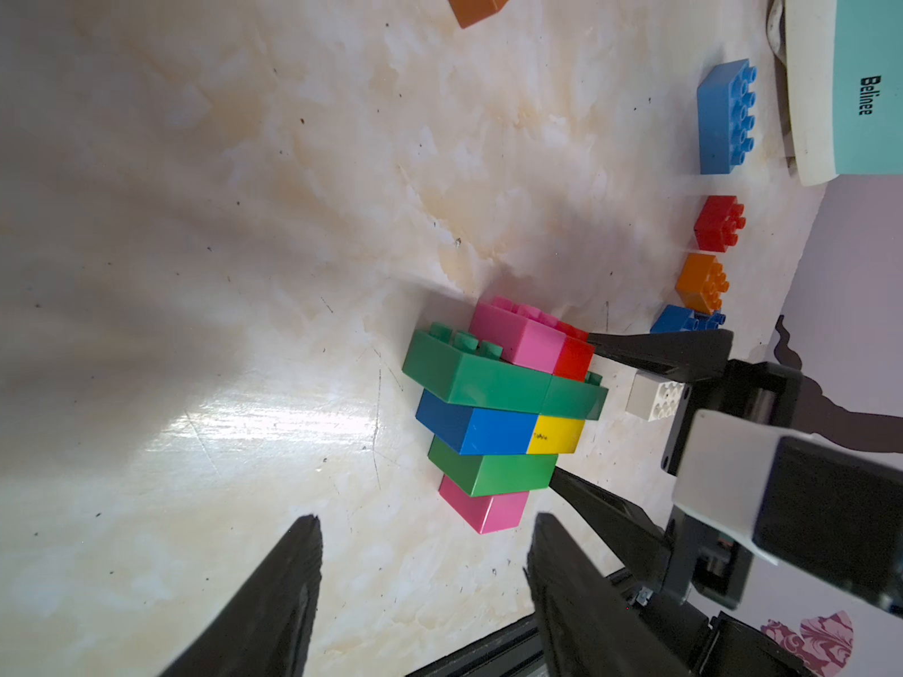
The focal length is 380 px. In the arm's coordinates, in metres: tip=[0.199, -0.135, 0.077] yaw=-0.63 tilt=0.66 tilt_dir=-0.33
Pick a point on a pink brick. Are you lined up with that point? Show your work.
Pink brick: pixel (491, 513)
Spot straight below the gripper: (318, 423)
Gap right in the picture ~ 0.069 m
Gap up in the picture ~ -0.056 m
Picture right, in the arm's axes = (cos(yaw), sin(yaw)) = (cos(-0.63), sin(-0.63)) = (0.808, -0.589)
Picture up, in the arm's axes = (-sin(yaw), cos(yaw)) = (0.589, 0.808)
Move = gap right * picture right + gap up * picture up = 0.069 * (0.808, -0.589) + (-0.056) * (0.589, 0.808) = (0.023, -0.086) m
Goal = tip + move = (0.199, -0.135) + (0.023, -0.086) = (0.222, -0.221) m
Length of the move = sqrt(0.023**2 + (-0.086)**2) = 0.089 m
Lined up (within 0.02 m)? 0.089 >= 0.02, so no
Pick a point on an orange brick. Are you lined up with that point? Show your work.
Orange brick: pixel (701, 285)
Spot straight below the gripper: (318, 423)
Gap right in the picture ~ 0.319 m
Gap up in the picture ~ 0.016 m
Picture right, in the arm's axes = (cos(yaw), sin(yaw)) = (cos(-0.63), sin(-0.63)) = (0.808, -0.589)
Picture up, in the arm's axes = (-sin(yaw), cos(yaw)) = (0.589, 0.808)
Move = gap right * picture right + gap up * picture up = 0.319 * (0.808, -0.589) + 0.016 * (0.589, 0.808) = (0.267, -0.175) m
Goal = tip + move = (0.199, -0.135) + (0.267, -0.175) = (0.466, -0.310) m
Length of the move = sqrt(0.267**2 + (-0.175)**2) = 0.319 m
Lined up (within 0.02 m)? 0.319 >= 0.02, so no
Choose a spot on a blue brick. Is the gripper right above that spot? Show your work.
Blue brick: pixel (724, 97)
Spot straight below the gripper: (318, 423)
Gap right in the picture ~ 0.289 m
Gap up in the picture ~ 0.140 m
Picture right, in the arm's axes = (cos(yaw), sin(yaw)) = (cos(-0.63), sin(-0.63)) = (0.808, -0.589)
Picture up, in the arm's axes = (-sin(yaw), cos(yaw)) = (0.589, 0.808)
Move = gap right * picture right + gap up * picture up = 0.289 * (0.808, -0.589) + 0.140 * (0.589, 0.808) = (0.316, -0.057) m
Goal = tip + move = (0.199, -0.135) + (0.316, -0.057) = (0.515, -0.192) m
Length of the move = sqrt(0.316**2 + (-0.057)**2) = 0.321 m
Lined up (within 0.02 m)? 0.321 >= 0.02, so no
